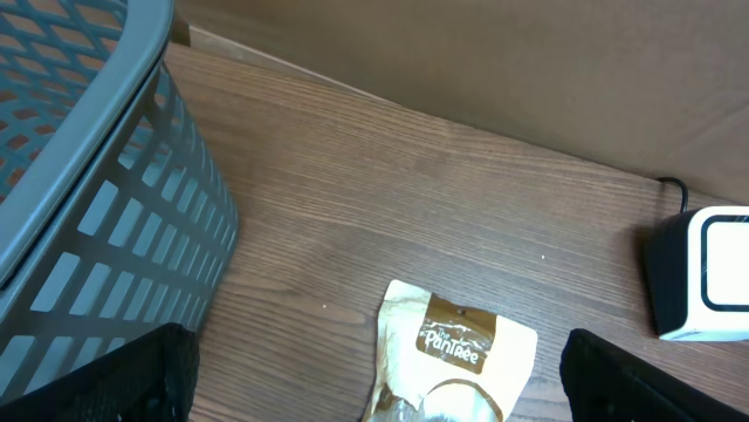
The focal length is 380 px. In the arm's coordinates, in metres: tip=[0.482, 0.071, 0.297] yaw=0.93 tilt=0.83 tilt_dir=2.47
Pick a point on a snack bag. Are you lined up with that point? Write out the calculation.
Snack bag: at (457, 352)
Spot straight below the gripper: (363, 358)
Error right in the image ≈ 0.087 m
Error up in the image ≈ 0.007 m
Image right, in the arm's axes = (cos(yaw), sin(yaw)) = (cos(0.93), sin(0.93)) = (0.598, 0.802)
Image up, in the arm's axes = (-sin(yaw), cos(yaw)) = (-0.802, 0.598)
Move = error right · image right + error up · image up = 0.087 · (0.598, 0.802) + 0.007 · (-0.802, 0.598) = (0.046, 0.074) m
Target = tip + move = (0.482, 0.071) + (0.046, 0.074) = (0.528, 0.145) m
Length of the move = √(0.046² + 0.074²) = 0.087 m
Lined up (within 0.02 m)? 0.087 ≥ 0.02, so no
